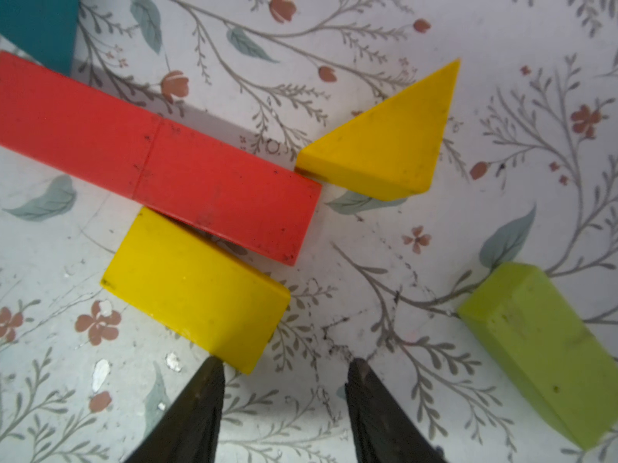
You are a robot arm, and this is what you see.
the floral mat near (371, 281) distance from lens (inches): 4
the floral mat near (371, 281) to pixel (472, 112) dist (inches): 3
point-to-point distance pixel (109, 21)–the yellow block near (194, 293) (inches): 4
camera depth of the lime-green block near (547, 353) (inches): 4
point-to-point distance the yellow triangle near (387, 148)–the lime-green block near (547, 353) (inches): 4
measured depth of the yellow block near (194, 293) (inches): 3
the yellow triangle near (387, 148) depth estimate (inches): 3
